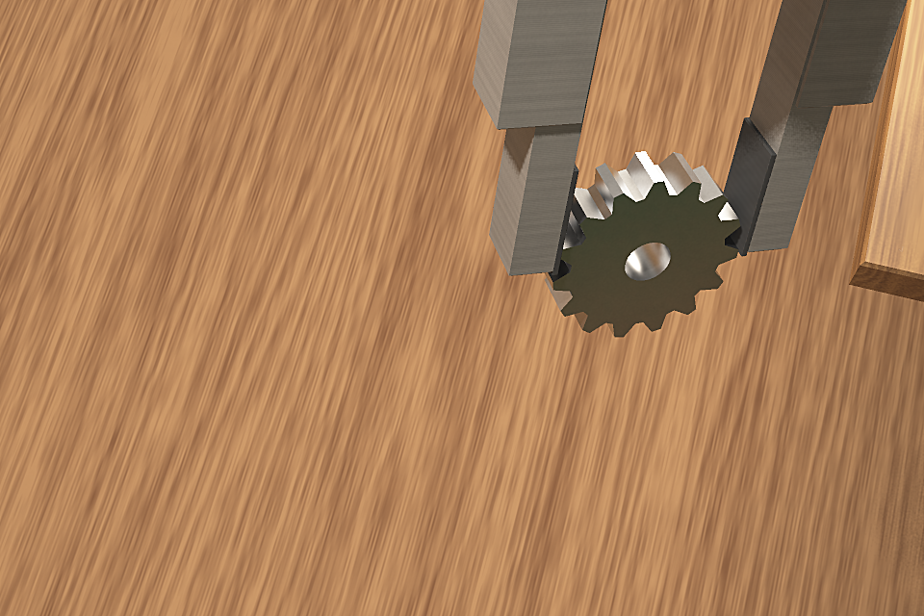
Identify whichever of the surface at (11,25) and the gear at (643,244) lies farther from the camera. The surface at (11,25)
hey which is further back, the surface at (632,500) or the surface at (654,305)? The surface at (632,500)
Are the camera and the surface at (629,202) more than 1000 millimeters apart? No
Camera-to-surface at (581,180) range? 1846 millimeters
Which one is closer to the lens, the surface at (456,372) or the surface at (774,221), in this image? The surface at (774,221)
